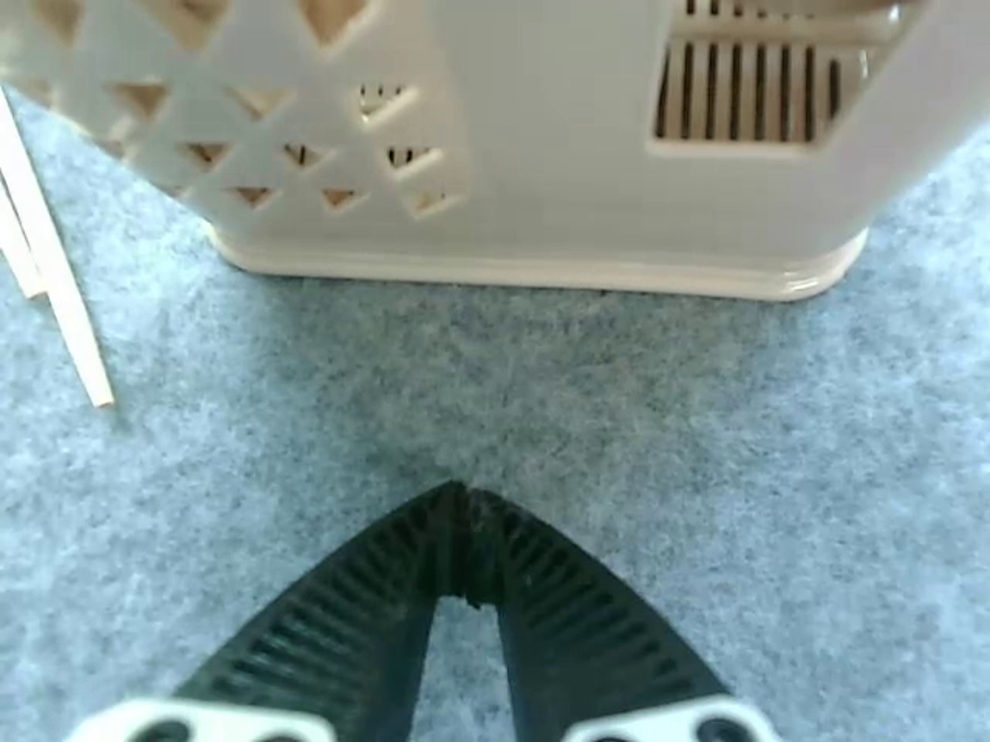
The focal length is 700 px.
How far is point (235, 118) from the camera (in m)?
0.096
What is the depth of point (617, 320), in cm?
14.8
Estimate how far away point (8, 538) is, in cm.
14.9
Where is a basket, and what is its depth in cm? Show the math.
Pixel: (542, 139)
Edge pixels: (102, 149), (952, 149)
Size in the image = 952 - 102 = 850 px
True size ≈ 12.4 cm
Distance from the camera = focal length · true size / size in the image = 700 · 12.4 / 850 = 10.2 cm
